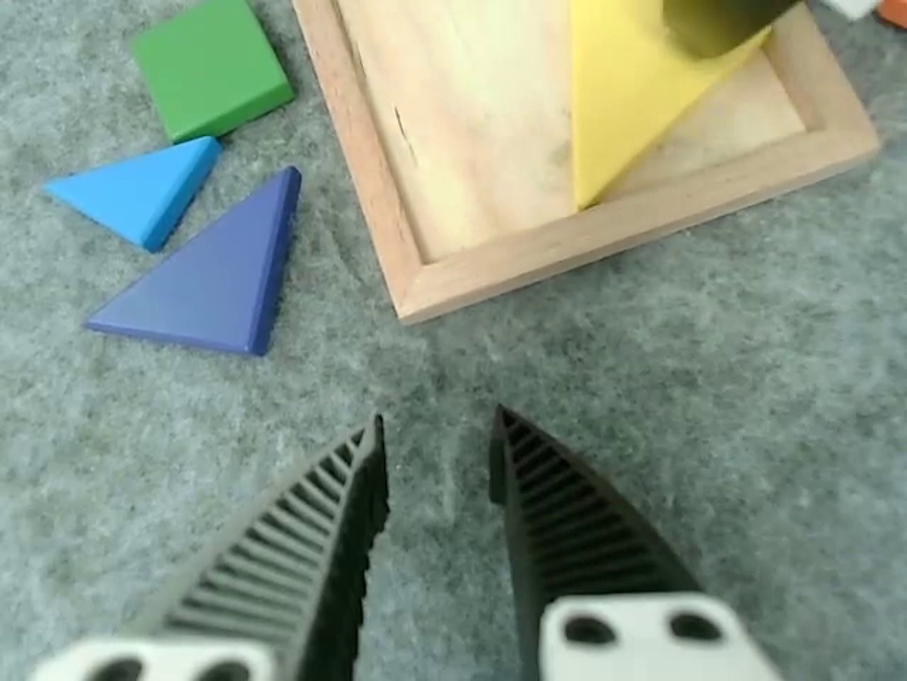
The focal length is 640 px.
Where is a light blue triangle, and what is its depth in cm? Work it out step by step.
Position in the image: (142, 193)
Edges: (129, 158), (156, 249)
Size in pixels = √((156 − 129)² + (249 − 158)²) = 95 px
Physical size ≈ 2.4 cm
Depth = focal length × physical size / size in pixels = 640 × 2.4 / 95 = 16.2 cm
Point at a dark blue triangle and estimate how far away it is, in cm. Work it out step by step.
Position in the image: (211, 277)
Edges: (187, 242), (267, 347)
Size in pixels = √((267 − 187)² + (347 − 242)²) = 132 px
Physical size ≈ 3.2 cm
Depth = focal length × physical size / size in pixels = 640 × 3.2 / 132 = 15.5 cm
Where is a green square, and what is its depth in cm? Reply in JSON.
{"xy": [209, 65], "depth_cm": 15.9}
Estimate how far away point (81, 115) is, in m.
0.170
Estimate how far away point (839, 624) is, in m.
0.127
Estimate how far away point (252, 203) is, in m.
0.153
